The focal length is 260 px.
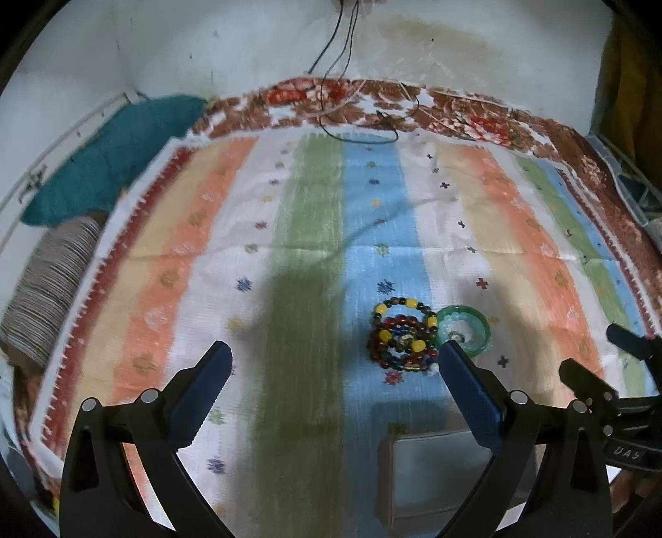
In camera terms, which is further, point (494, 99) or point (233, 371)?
point (494, 99)

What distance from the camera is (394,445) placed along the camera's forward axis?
0.159 meters

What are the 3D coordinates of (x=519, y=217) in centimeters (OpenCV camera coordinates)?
(37.2, -11.4, 41.0)

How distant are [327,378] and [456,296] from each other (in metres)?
0.196

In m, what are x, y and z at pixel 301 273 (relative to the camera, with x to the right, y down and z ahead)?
(-0.045, 0.000, 0.337)

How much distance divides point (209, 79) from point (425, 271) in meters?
1.007

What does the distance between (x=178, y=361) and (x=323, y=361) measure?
0.180m

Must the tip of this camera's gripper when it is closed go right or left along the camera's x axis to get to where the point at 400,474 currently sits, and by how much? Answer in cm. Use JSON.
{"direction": "right", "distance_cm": 4.9}

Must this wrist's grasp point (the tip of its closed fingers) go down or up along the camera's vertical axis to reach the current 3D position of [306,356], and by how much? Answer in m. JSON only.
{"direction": "down", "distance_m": 0.057}

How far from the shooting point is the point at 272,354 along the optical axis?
0.883 ft

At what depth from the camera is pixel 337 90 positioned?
70.5 cm

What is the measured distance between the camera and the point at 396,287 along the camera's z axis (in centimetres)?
32.4

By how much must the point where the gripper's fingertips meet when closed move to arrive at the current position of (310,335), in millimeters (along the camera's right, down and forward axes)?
(-29, 36, 155)

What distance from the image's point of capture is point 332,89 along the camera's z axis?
27.84 inches

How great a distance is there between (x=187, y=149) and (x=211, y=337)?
0.606 metres

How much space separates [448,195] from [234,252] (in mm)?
388

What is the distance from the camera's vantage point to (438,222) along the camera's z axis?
38.8 centimetres

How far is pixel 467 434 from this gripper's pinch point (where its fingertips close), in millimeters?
147

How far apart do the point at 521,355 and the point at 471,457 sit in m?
0.177

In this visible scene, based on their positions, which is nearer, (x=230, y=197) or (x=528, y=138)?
(x=230, y=197)

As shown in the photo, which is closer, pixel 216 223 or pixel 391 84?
pixel 216 223

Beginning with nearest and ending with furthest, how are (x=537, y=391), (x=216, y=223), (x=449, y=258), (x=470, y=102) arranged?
1. (x=537, y=391)
2. (x=449, y=258)
3. (x=216, y=223)
4. (x=470, y=102)

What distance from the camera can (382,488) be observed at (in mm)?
178

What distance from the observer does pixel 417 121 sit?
2.055 ft

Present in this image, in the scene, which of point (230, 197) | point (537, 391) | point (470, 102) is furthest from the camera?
point (470, 102)

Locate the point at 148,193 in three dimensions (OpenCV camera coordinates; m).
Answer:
(-0.456, -0.195, 0.475)

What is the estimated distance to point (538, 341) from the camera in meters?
0.263
